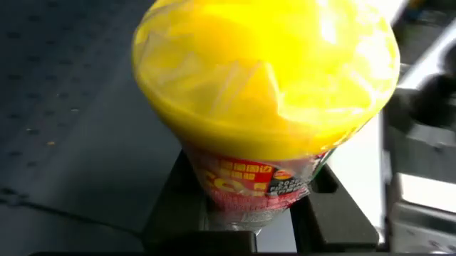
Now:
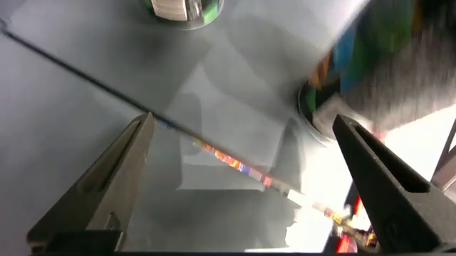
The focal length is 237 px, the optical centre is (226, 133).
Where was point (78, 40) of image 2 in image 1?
[84, 195]
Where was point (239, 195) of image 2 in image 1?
out of view
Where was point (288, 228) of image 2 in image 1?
out of view
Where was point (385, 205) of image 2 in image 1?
on the gripper
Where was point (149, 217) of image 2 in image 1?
out of view
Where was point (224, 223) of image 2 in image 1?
out of view
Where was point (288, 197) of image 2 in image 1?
out of view
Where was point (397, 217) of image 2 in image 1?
on the gripper
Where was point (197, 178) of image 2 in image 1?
out of view
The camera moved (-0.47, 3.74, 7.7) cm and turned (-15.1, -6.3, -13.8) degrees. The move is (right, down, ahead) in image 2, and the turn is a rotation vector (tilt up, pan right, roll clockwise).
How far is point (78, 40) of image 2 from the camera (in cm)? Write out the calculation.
Same point in image 1: (84, 195)
Lens distortion: small
With the camera's turn undone = (84, 195) rotated by (15.1, 6.3, 13.8) degrees = (116, 100)
Disparity in y = 100 − 40 = 60 px
Pixels from centre = 100 − 133 = -33 px
Depth = (focal length × move down − pixels from centre × move ahead) ÷ disparity = (237 × 3.74 − (-33) × 7.7) ÷ 60 = (886.38 − (-254.1)) ÷ 60 = 1140.48 ÷ 60 = 19.0 cm
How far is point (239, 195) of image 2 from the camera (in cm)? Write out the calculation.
Same point in image 1: out of view, so can't triangulate
Depth by eye ≈ 15.5 cm
